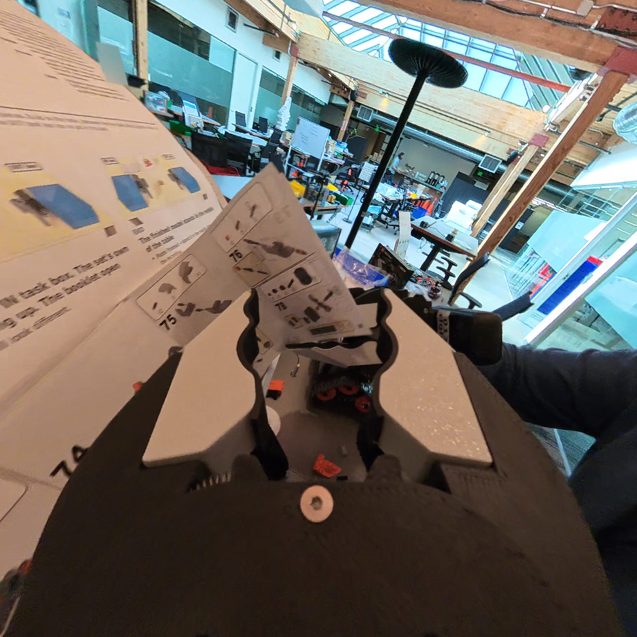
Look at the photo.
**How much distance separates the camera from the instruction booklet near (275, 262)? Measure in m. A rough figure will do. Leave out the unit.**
0.18

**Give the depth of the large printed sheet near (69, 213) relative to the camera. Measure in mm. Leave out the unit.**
155

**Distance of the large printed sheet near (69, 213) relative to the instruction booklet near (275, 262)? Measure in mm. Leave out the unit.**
121

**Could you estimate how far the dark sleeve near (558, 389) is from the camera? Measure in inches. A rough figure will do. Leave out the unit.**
15

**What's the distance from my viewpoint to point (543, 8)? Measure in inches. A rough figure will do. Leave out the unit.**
108

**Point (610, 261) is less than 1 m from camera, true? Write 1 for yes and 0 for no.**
0

